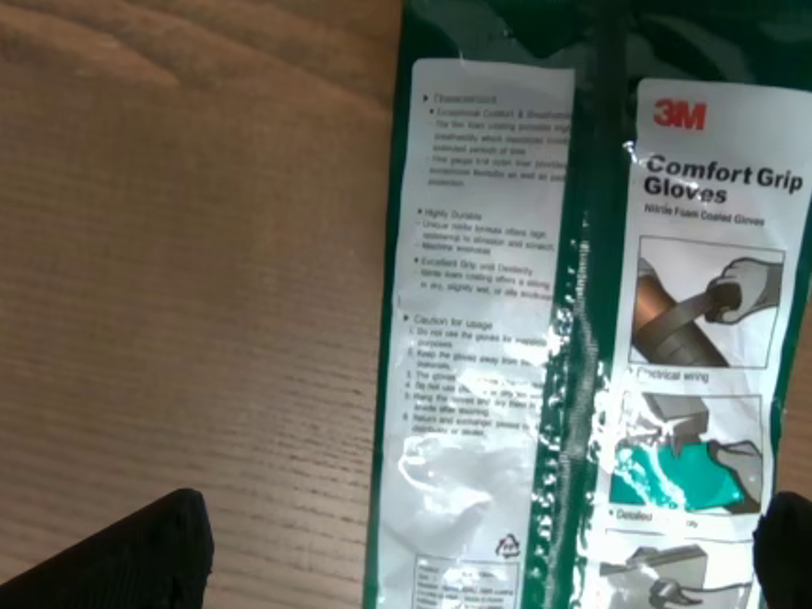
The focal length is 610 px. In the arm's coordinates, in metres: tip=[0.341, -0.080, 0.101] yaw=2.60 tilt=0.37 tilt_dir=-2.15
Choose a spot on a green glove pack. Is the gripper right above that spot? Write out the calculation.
Green glove pack: at (621, 96)
Where the gripper would land: (470, 391)
Offset right in the picture ≈ 0.044 m
Offset up in the picture ≈ 0.090 m
Picture right, in the arm's axes = (cos(yaw), sin(yaw)) = (cos(2.60), sin(2.60)) = (-0.857, 0.516)
Picture up, in the arm's axes = (-sin(yaw), cos(yaw)) = (-0.516, -0.857)
Move = offset right * picture right + offset up * picture up = 0.044 * (-0.857, 0.516) + 0.090 * (-0.516, -0.857) = (-0.084, -0.054) m
Goal = tip + move = (0.341, -0.080) + (-0.084, -0.054) = (0.257, -0.134) m
Distance to move = sqrt((-0.084)^2 + (-0.054)^2) = 0.100 m
Lined up (within 0.02 m)? 0.100 >= 0.02, so no
